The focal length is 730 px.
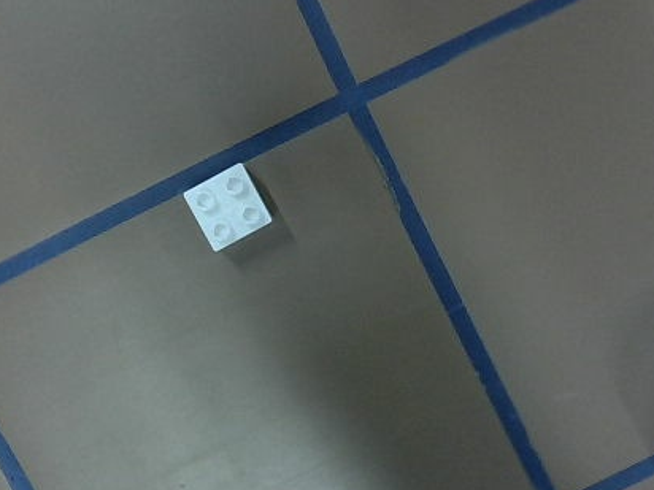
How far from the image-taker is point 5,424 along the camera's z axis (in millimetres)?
374

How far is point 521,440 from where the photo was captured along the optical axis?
0.386 metres

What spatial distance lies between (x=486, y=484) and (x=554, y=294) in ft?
0.351

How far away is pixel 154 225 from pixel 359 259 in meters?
0.105

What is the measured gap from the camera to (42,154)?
36.6cm

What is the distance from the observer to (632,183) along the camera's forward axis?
1.238 feet

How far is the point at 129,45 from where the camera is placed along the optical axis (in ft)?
1.187

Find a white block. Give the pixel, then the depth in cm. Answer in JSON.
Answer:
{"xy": [229, 208], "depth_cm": 36.0}

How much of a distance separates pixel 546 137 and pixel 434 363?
0.128m

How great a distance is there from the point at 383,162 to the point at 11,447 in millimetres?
243

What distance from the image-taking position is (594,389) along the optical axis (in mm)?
385

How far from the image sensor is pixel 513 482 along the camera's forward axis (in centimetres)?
38.8

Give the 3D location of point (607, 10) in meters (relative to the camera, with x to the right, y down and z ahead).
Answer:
(0.138, -0.116, 0.373)

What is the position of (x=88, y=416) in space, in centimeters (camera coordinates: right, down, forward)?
(-12.4, 8.9, 37.6)

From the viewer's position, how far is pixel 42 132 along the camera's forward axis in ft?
1.198
